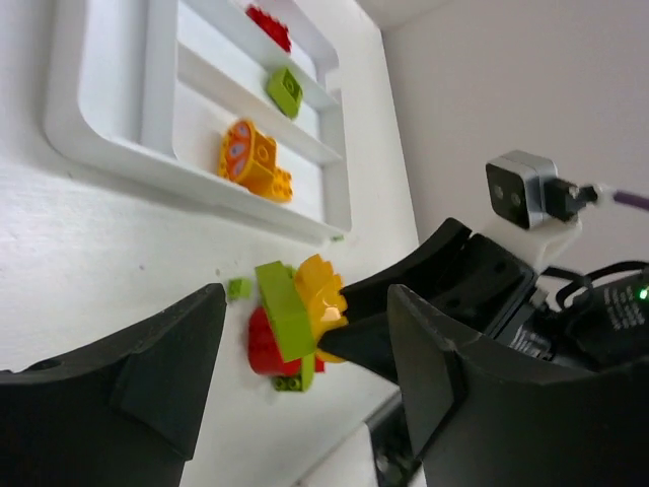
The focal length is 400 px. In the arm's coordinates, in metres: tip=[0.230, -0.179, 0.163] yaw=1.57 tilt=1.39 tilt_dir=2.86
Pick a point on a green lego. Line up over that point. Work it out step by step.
Green lego: at (282, 86)
Where the gripper would land: (84, 329)
Error right in the image ≈ 0.138 m
Error up in the image ≈ 0.271 m
Image right, in the arm's axes = (cos(yaw), sin(yaw)) = (cos(1.57), sin(1.57)) = (0.001, 1.000)
Image up, in the arm's axes = (-sin(yaw), cos(yaw)) = (-1.000, 0.001)
Move = error right × image right + error up × image up = 0.138 × (0.001, 1.000) + 0.271 × (-1.000, 0.001) = (-0.271, 0.138) m
Target = tip + move = (0.230, -0.179) + (-0.271, 0.138) = (-0.041, -0.041) m
Length of the move = √((-0.271)² + 0.138²) = 0.304 m
Lined up to begin with (within 0.02 m)? 0.304 ≥ 0.02, so no
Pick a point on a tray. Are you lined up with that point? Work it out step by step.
Tray: at (152, 78)
Where the gripper would land: (84, 329)
Error right in the image ≈ 0.003 m
Error up in the image ≈ 0.183 m
Image right, in the arm's axes = (cos(yaw), sin(yaw)) = (cos(1.57), sin(1.57)) = (0.001, 1.000)
Image up, in the arm's axes = (-sin(yaw), cos(yaw)) = (-1.000, 0.001)
Move = error right × image right + error up × image up = 0.003 × (0.001, 1.000) + 0.183 × (-1.000, 0.001) = (-0.183, 0.003) m
Target = tip + move = (0.230, -0.179) + (-0.183, 0.003) = (0.047, -0.176) m
Length of the move = √((-0.183)² + 0.003²) = 0.183 m
Lined up (within 0.02 m)? 0.183 ≥ 0.02, so no
